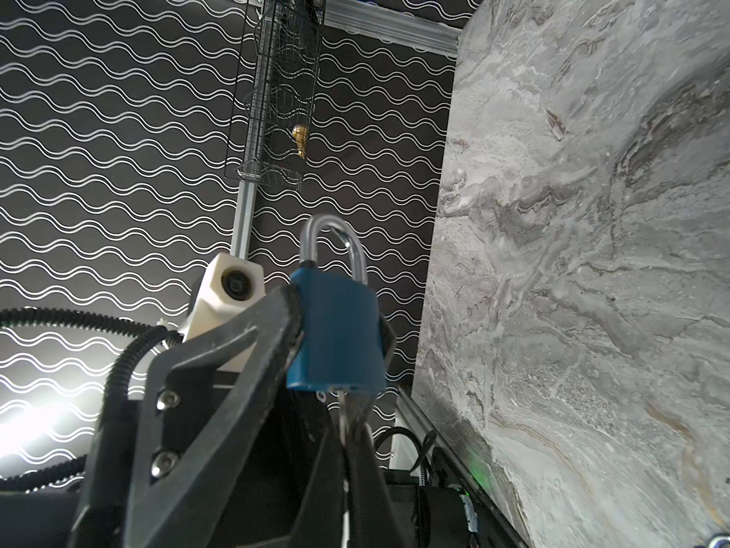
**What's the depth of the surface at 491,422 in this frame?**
39.4 centimeters

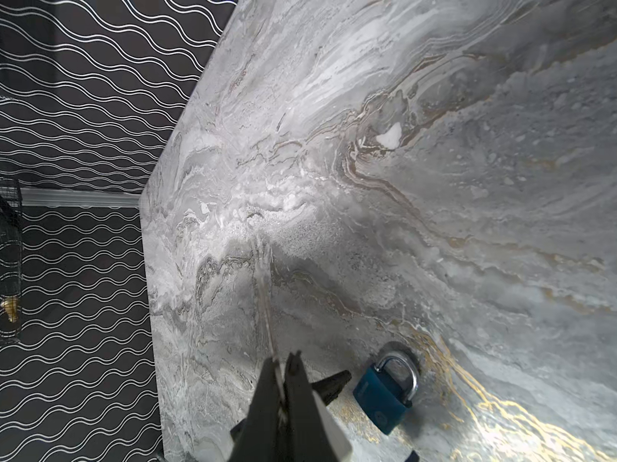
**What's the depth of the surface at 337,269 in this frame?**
26.1 centimeters

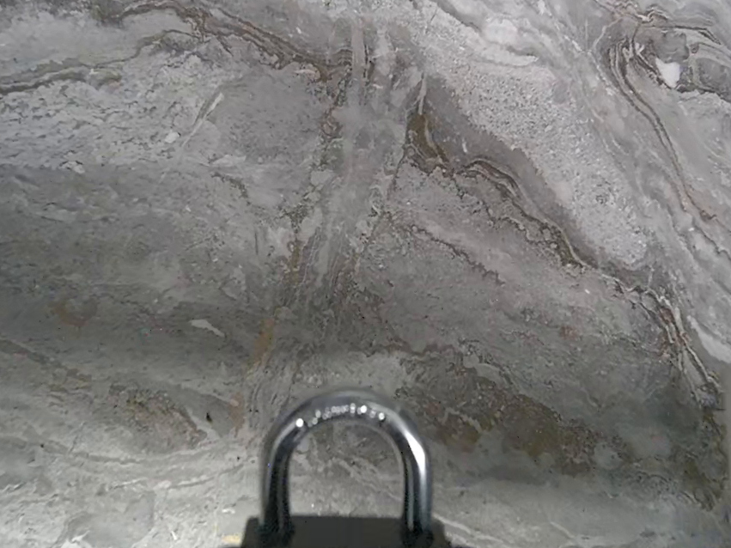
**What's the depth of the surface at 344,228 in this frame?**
27.3 centimeters

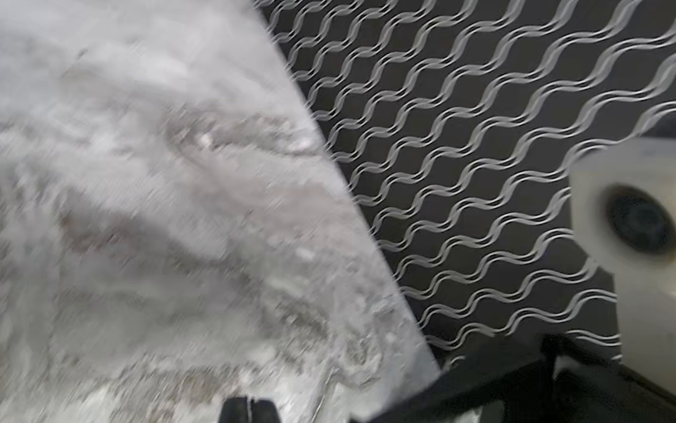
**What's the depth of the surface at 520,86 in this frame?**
61.9 centimeters

